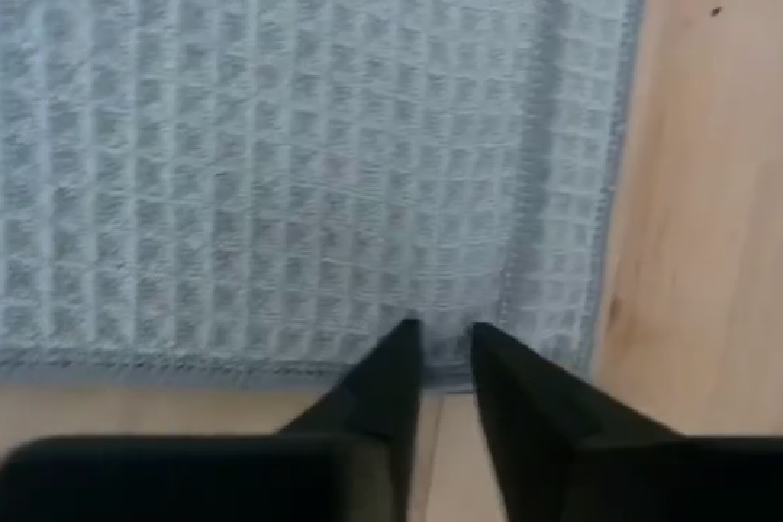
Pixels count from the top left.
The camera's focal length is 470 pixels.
1. In the gripper's frame of reference, is the cloth seen at (270, 173) up or down from the jaws' axis, and how much? Give it in cm.
4.2 cm up
2. Which way is the cloth seen at (270, 173) from the gripper, left or right?
Left
